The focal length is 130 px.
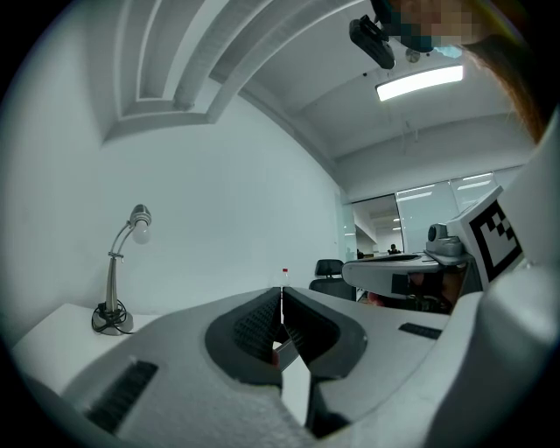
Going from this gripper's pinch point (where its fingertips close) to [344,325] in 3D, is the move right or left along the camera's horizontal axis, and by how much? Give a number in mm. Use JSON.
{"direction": "right", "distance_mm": 22}

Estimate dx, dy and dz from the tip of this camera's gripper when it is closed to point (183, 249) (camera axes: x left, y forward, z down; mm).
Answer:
(451, 408, 68)

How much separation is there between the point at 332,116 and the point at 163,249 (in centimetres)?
265.3

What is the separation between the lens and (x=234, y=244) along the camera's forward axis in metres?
0.706

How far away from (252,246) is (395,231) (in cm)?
485.3

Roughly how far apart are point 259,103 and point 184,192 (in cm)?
140.4

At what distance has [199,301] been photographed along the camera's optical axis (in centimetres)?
52.5

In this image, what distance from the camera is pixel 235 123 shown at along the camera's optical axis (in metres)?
0.806

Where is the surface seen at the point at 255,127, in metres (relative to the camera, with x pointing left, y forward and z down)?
(0.210, 0.940, -0.792)

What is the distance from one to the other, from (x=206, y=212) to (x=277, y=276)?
63.1cm

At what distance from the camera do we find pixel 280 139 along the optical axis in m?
1.160

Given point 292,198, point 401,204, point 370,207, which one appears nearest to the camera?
point 292,198

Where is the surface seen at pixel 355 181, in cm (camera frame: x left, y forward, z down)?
(-148.8, 235.6, -82.8)

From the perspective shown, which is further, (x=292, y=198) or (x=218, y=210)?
(x=292, y=198)

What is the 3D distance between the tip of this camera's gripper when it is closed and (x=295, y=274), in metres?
1.011

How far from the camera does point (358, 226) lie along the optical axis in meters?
3.410

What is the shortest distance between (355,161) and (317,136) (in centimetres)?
95.6

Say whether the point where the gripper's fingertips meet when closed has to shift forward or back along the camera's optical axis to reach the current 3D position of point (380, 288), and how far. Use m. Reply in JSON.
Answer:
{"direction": "back", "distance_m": 0.022}

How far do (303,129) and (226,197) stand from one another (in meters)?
1.883

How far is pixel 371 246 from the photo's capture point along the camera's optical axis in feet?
14.510

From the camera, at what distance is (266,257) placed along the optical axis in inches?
33.77

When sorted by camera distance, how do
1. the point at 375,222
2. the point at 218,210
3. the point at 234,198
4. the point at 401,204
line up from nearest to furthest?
the point at 218,210 → the point at 234,198 → the point at 401,204 → the point at 375,222

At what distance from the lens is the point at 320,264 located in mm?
1321

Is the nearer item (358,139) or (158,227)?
(158,227)

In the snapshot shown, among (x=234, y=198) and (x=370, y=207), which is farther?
(x=370, y=207)

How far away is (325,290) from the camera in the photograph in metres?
1.178

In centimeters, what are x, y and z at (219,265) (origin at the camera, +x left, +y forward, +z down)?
(31.6, 62.9, 21.9)
